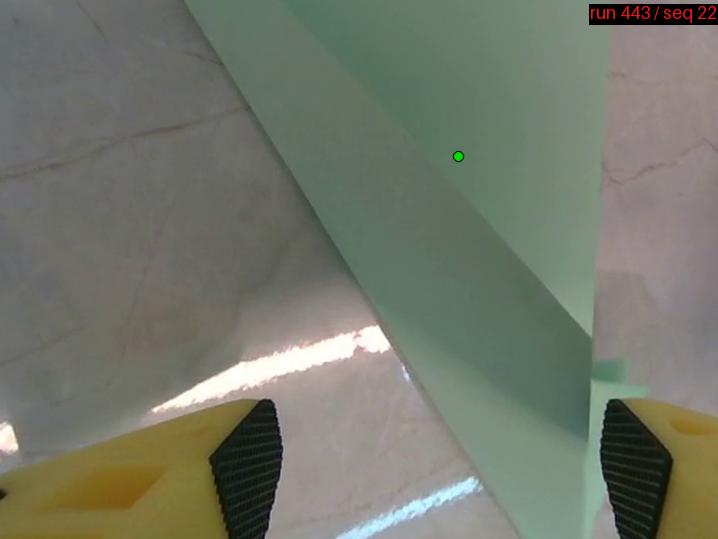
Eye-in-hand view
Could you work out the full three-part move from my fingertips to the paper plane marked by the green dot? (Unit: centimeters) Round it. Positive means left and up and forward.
[0, 3, 4]

